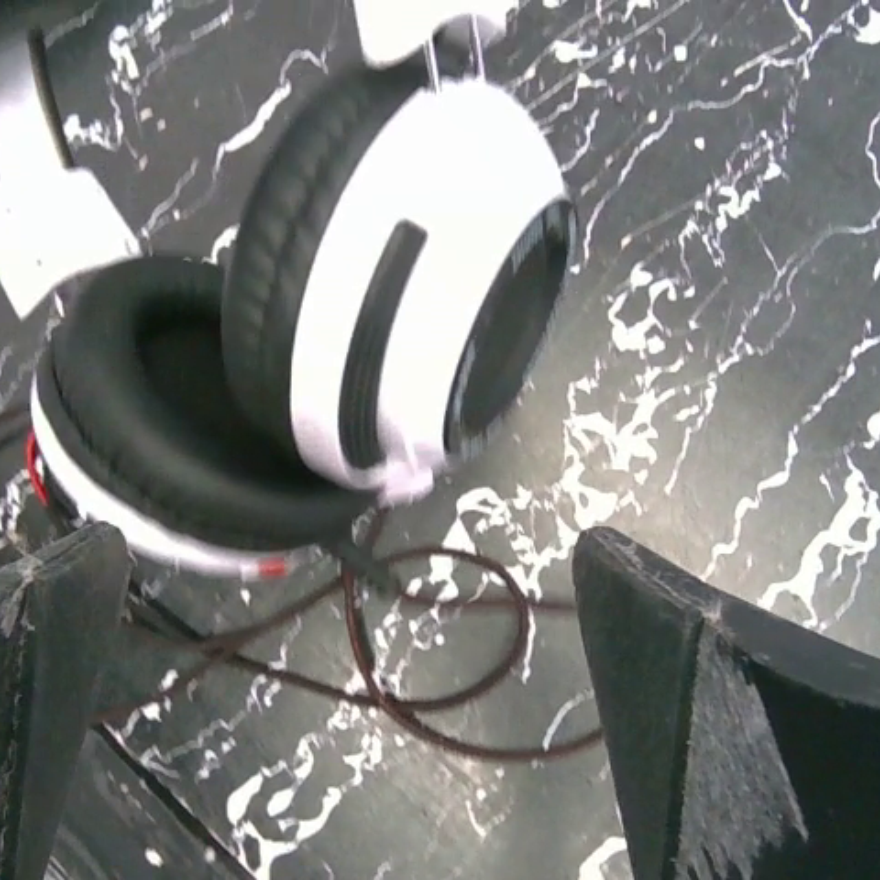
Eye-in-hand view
[request] If the black-and-white headphones seen at x=264, y=393 were shoved to the left across the picture, would it head toward the edge or the middle?
[reply] the edge
[request] Relative to the black-and-white headphones seen at x=264, y=393, is the camera's pointing error a leftward one?
[reply] no
